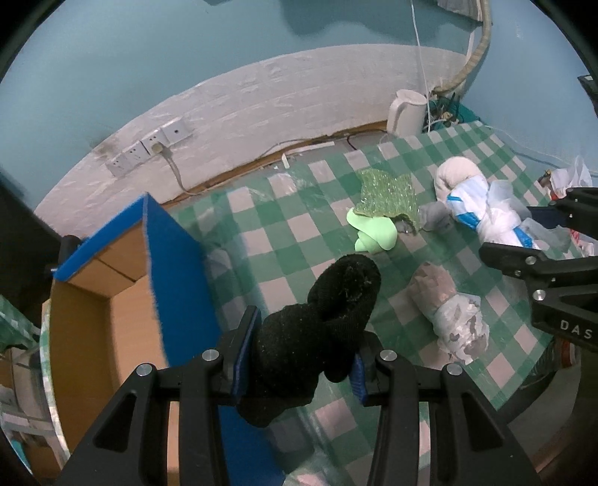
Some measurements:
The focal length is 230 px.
> What's the depth to the blue cardboard box @ x=179, y=262?
20.5 cm.
> please estimate depth for the rolled black sock @ x=321, y=322
8.6 cm.
> Depth to the glittery green cloth @ x=389, y=198, please.
25.6 cm.
> Calculate the distance from the grey sock @ x=434, y=217 to the blue cardboard box @ x=179, y=262.
28.9 cm.
